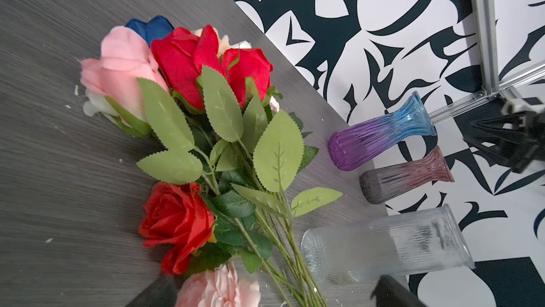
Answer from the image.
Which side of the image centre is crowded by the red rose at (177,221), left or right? Left
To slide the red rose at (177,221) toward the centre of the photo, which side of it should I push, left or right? Left
